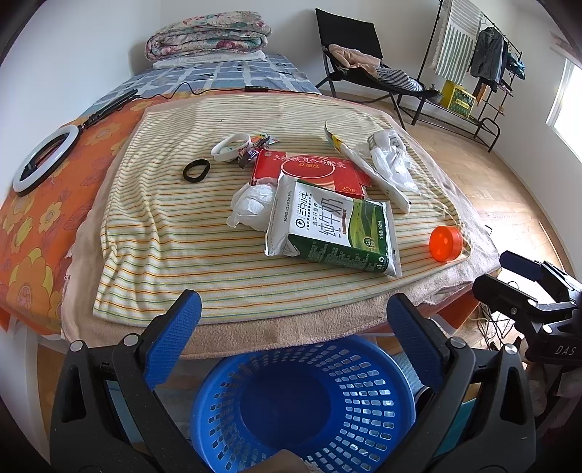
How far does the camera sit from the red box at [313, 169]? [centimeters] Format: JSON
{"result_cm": 28.0}

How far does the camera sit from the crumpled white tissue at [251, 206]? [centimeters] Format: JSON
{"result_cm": 21.2}

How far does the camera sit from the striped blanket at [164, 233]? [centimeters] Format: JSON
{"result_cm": 20.9}

